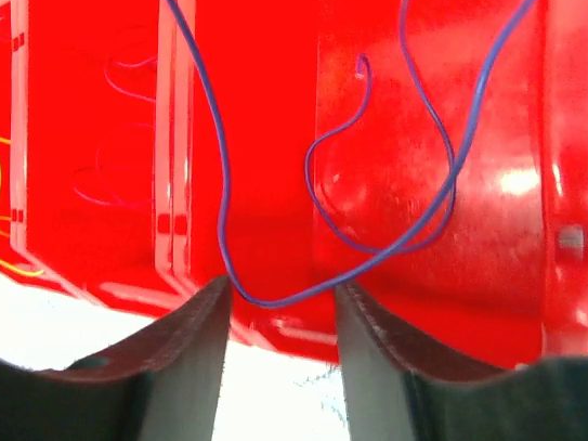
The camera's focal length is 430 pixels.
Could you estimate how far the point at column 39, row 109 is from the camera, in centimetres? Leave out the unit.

21.3

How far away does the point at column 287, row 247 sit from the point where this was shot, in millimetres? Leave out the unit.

188

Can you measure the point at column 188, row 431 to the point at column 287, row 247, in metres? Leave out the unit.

0.106

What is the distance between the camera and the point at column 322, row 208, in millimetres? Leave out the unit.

202

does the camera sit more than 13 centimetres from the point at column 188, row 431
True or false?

False

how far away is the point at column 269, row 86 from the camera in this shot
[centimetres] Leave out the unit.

17.4

